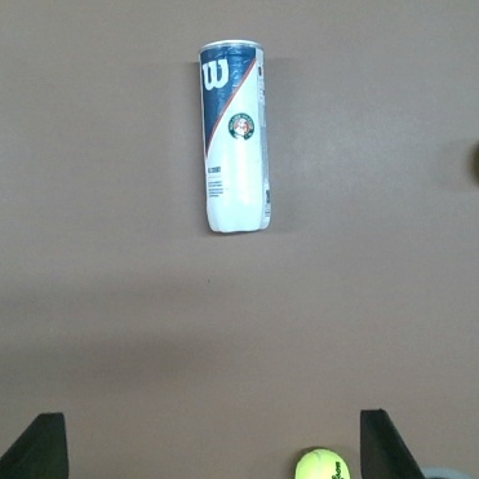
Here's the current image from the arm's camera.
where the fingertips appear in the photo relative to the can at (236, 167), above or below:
below
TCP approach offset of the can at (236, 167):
40.3 centimetres
